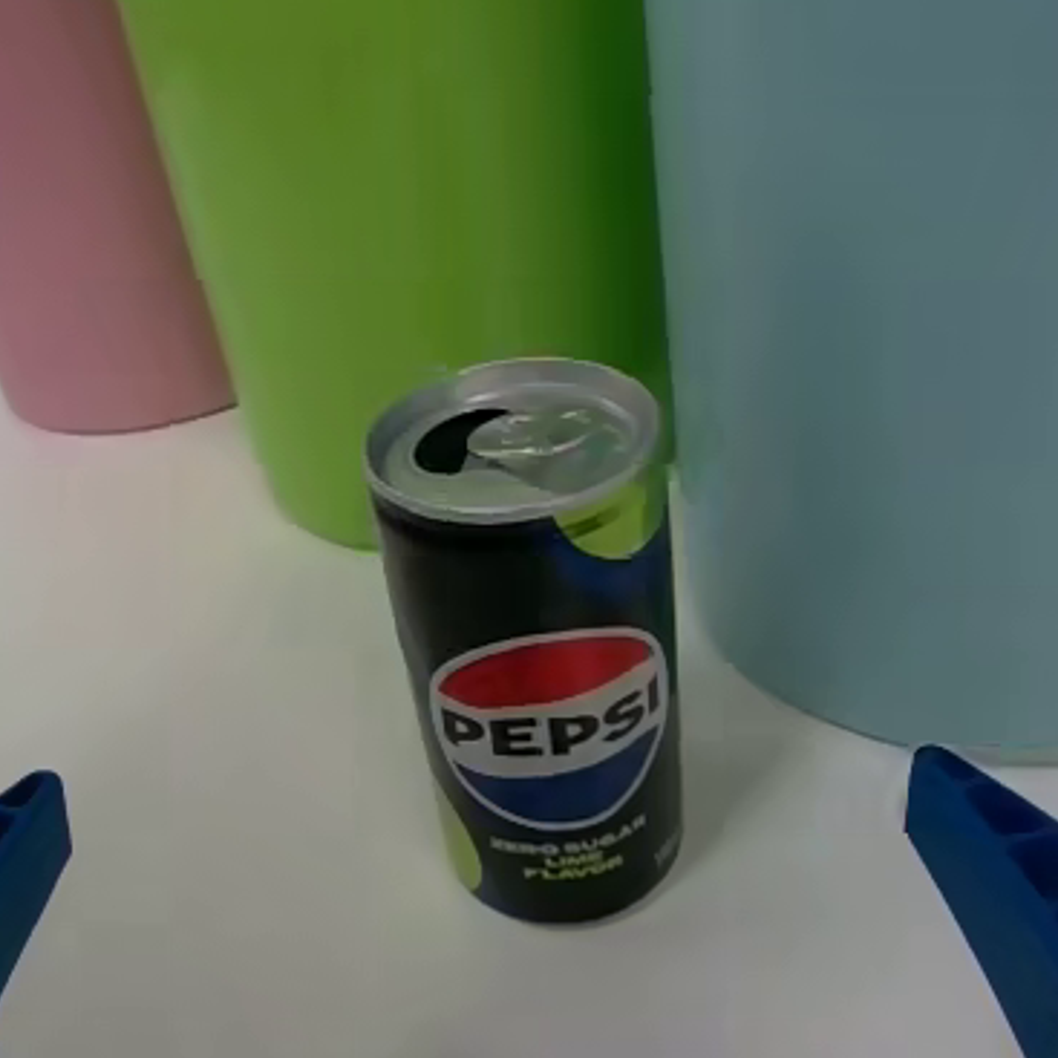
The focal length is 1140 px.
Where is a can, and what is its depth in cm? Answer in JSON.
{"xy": [523, 552], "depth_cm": 18.1}
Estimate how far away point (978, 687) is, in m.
0.240
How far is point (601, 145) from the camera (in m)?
0.294
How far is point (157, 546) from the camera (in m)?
0.374
